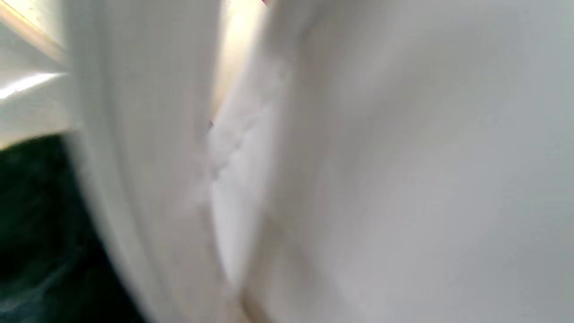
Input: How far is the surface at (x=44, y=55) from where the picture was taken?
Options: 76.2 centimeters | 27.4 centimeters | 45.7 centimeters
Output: 45.7 centimeters
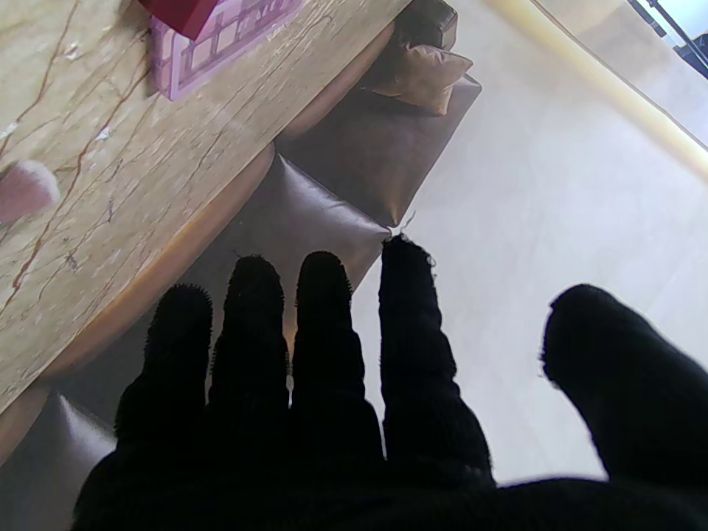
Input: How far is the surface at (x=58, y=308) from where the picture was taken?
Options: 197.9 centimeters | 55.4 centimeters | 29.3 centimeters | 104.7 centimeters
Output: 29.3 centimeters
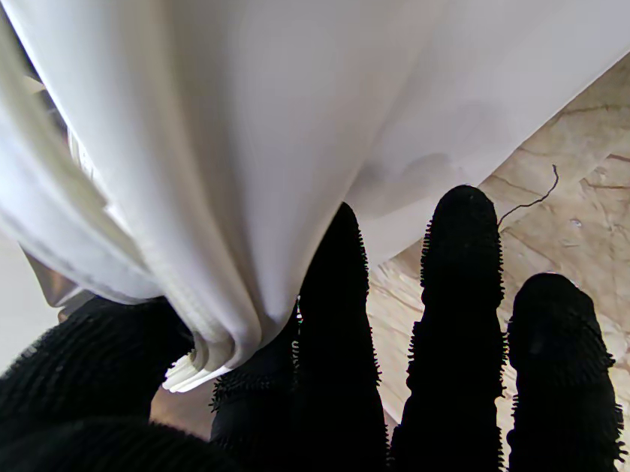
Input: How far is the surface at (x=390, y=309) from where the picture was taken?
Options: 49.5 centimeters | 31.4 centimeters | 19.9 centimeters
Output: 31.4 centimeters
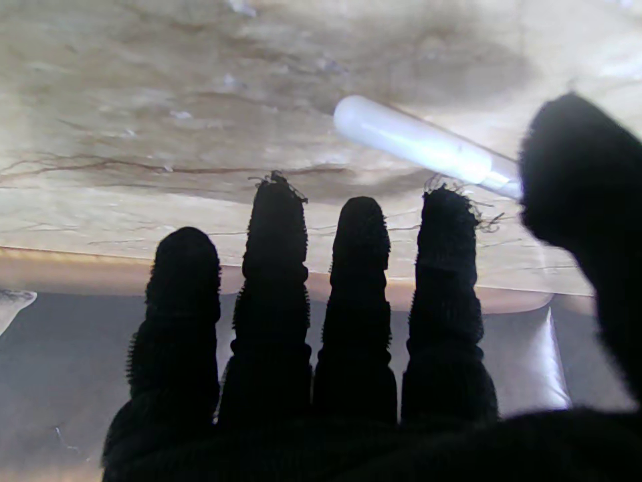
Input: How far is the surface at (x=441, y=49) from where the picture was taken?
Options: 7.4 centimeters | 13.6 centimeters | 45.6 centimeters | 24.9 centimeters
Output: 7.4 centimeters
